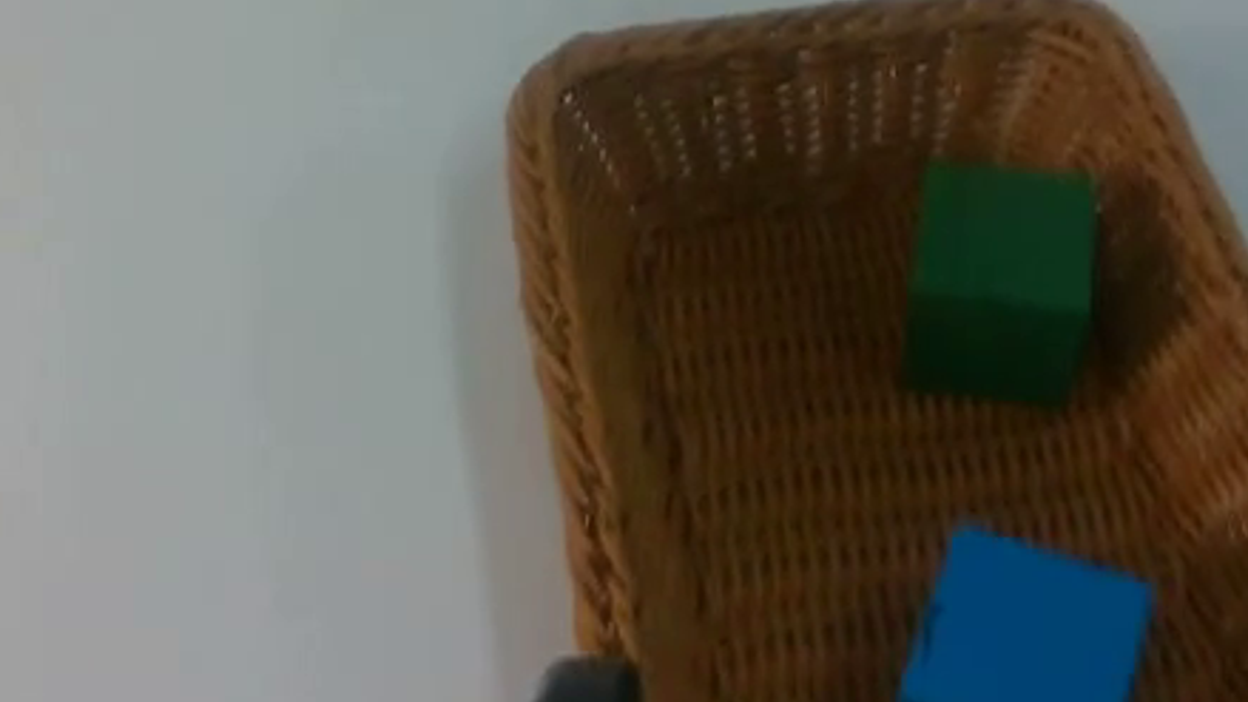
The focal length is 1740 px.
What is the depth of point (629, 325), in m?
0.52
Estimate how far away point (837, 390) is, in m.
0.51
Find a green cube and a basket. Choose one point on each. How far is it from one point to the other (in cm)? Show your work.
Green cube: pixel (1002, 277), depth ≈ 47.5 cm
Basket: pixel (552, 319), depth ≈ 46.2 cm
Difference in the image plane ≈ 12.2 cm
Depth difference = 47.5 - 46.2 = 1.3 cm
Total distance = √(difference in the image plane² + depth difference²) = √(12.2² + 1.3²) = 12.3 cm
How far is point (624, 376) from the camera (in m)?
0.49
